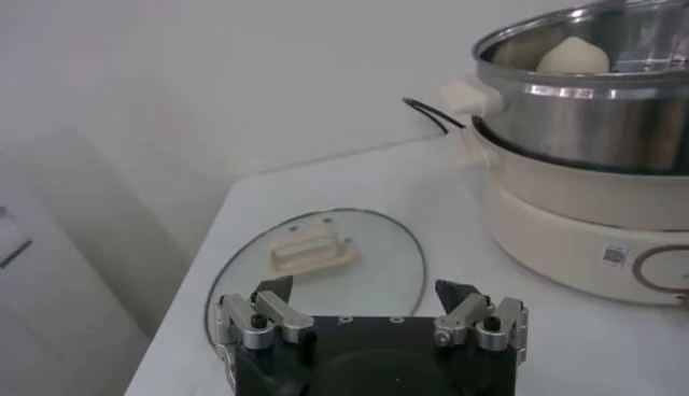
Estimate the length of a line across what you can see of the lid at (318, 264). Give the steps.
Real span ≈ 28.1 cm
Endpoints: (223, 268), (424, 260)
Apparent span = √((424 − 223)² + (268 − 260)²) = 201 px
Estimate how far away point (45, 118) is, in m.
0.669
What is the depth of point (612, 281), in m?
0.321
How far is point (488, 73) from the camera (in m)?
0.324
